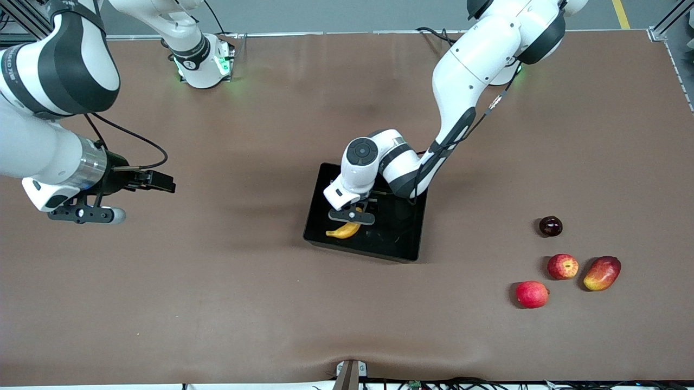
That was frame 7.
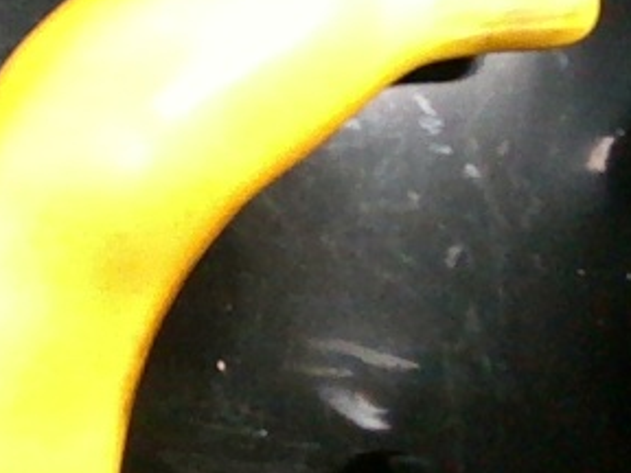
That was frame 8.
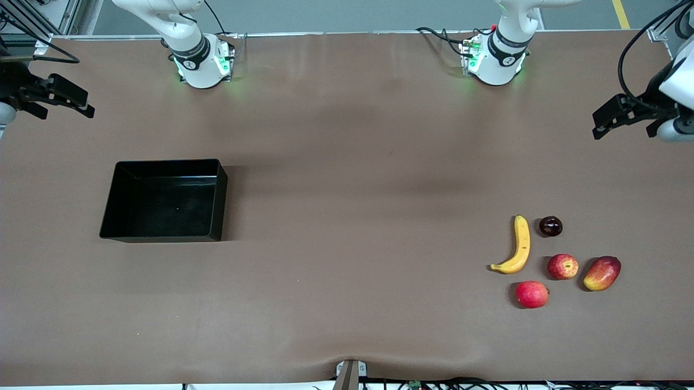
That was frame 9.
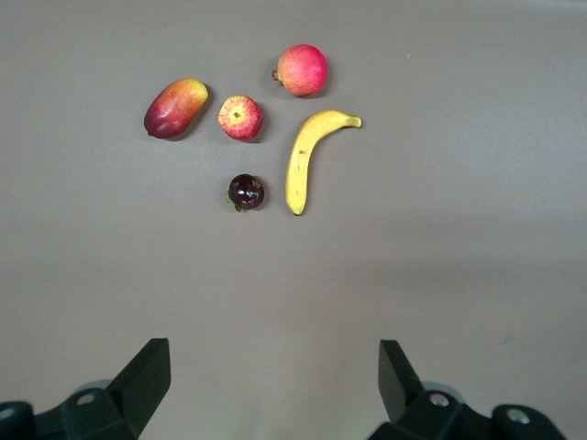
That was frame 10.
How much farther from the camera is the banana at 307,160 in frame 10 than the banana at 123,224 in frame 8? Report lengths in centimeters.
48.4 cm
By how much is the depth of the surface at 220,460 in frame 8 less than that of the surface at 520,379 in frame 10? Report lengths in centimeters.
49.6 cm
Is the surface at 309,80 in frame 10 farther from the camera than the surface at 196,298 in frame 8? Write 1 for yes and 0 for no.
1
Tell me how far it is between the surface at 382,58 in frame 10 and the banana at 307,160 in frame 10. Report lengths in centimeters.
Around 21.3 cm
